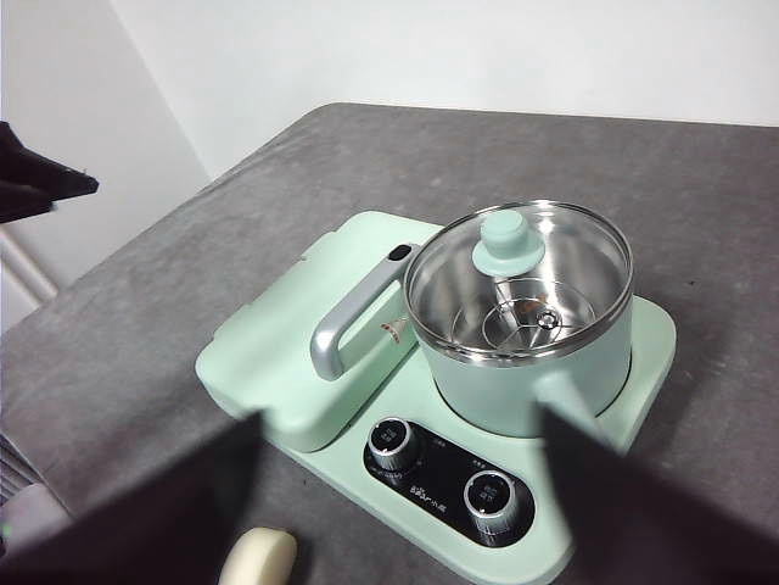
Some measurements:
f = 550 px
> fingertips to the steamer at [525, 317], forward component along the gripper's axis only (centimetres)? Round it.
26 cm
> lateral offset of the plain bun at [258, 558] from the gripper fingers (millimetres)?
left by 101 mm
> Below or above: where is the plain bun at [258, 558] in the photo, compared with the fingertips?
below
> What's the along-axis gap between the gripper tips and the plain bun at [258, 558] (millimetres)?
194 mm
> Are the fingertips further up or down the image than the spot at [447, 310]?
down
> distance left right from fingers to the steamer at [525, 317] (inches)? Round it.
right by 4 in
